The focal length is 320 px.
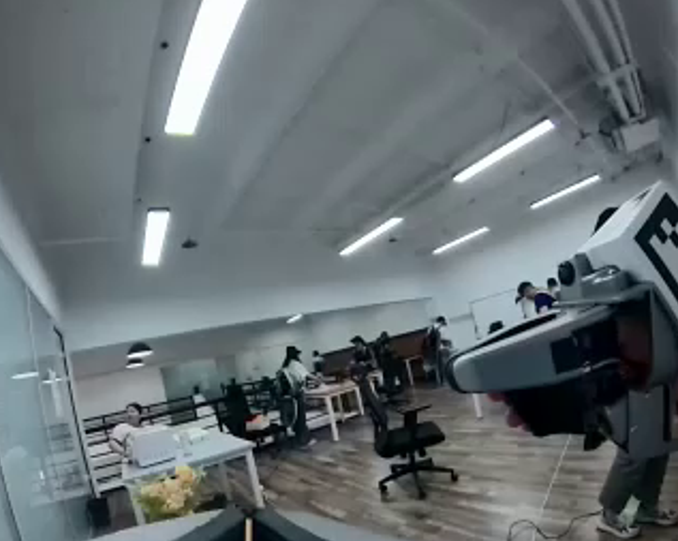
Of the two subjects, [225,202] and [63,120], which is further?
[225,202]

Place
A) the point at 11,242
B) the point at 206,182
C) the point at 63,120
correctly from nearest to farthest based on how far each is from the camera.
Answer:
1. the point at 11,242
2. the point at 63,120
3. the point at 206,182

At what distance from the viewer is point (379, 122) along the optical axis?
12.664 ft

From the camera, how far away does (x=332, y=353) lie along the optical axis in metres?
5.791

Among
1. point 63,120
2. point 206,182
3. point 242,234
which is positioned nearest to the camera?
point 63,120

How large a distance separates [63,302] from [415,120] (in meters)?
5.205

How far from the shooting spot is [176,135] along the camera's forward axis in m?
2.973

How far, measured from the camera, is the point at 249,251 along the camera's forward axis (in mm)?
5364

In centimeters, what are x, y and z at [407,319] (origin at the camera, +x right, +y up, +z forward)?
(141.3, -96.7, 674.9)

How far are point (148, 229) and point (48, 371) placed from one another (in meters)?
1.688

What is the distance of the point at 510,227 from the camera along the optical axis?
6.739 meters

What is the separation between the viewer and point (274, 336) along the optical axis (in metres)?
5.408

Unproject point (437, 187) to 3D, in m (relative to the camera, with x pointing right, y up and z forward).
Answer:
(1.578, 1.344, 5.434)

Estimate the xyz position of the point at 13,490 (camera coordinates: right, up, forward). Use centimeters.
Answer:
(-143.0, -93.9, 73.3)

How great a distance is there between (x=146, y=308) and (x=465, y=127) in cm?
504.8

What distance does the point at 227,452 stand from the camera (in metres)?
1.988

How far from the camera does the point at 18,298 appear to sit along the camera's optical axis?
1561 mm

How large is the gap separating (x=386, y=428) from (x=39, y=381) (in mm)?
2941

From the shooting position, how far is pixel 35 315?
1.954m

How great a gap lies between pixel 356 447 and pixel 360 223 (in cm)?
392.5

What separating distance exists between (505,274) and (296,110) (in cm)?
518.1

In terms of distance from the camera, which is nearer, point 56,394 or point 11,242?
point 11,242
